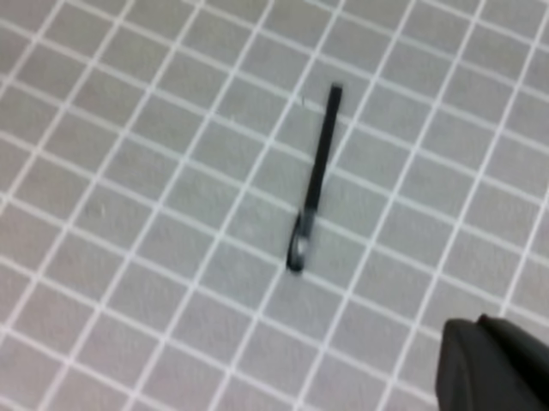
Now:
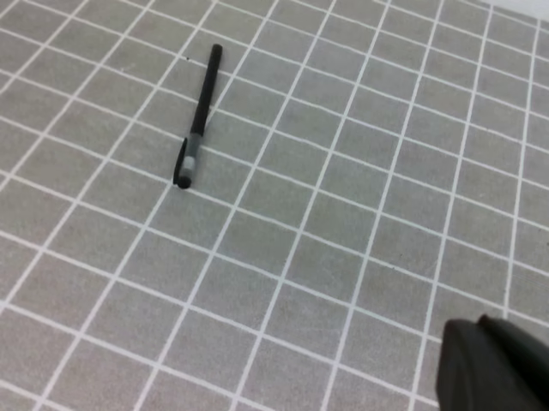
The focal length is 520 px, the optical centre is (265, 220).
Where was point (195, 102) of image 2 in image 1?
[310, 162]
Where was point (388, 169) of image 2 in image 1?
[522, 249]
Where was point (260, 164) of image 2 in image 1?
[377, 240]
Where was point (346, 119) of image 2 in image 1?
[481, 180]
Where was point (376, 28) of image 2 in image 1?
[532, 42]
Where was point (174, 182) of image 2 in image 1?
[287, 264]
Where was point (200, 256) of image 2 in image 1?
[311, 351]
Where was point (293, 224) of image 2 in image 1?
[409, 316]
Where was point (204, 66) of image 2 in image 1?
[321, 111]
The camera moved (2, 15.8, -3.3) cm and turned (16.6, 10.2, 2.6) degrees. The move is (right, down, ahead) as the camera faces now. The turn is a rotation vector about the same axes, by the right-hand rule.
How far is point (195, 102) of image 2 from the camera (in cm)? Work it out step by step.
Same point in image 1: (310, 162)
Lens distortion: small
Without the rotation = (310, 162) rotated by (-16.6, -10.2, -2.6) degrees = (217, 314)
Disparity in y = 314 - 102 = 212 px
Pixels from centre = 314 - 220 = 94 px
Depth = (focal length * move down - pixels from centre * move ahead) / disparity = (520 * 15.8 - 94 * (-3.3)) / 212 = (8216 - (-310.2)) / 212 = 8526.2 / 212 = 40.2 cm
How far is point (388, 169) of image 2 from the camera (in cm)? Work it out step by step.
Same point in image 1: (522, 249)
Lens distortion: small
Without the rotation = (522, 249) rotated by (-16.6, -10.2, -2.6) degrees = (430, 390)
Disparity in y = 390 - 169 = 221 px
Pixels from centre = 390 - 220 = 170 px
Depth = (focal length * move down - pixels from centre * move ahead) / disparity = (520 * 15.8 - 170 * (-3.3)) / 221 = (8216 - (-561)) / 221 = 8777 / 221 = 39.7 cm
